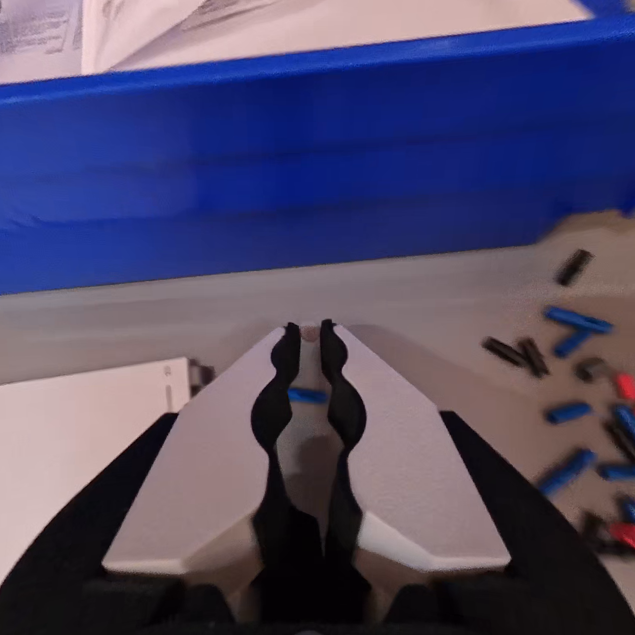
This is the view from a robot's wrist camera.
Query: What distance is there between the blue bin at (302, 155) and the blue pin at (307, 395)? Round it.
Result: Roughly 9 centimetres
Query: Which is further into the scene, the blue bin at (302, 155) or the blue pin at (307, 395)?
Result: The blue pin
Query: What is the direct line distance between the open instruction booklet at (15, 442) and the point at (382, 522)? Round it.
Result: Roughly 16 centimetres
